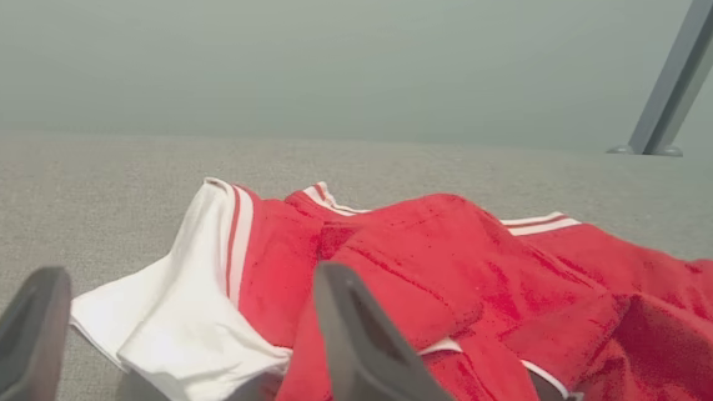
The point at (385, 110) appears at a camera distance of 837 millimeters.
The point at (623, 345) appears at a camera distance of 276 millimeters.
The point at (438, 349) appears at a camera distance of 236 millimeters.
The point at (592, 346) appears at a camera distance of 261 millimeters.
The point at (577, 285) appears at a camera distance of 333 millimeters.
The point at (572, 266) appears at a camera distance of 364 millimeters.
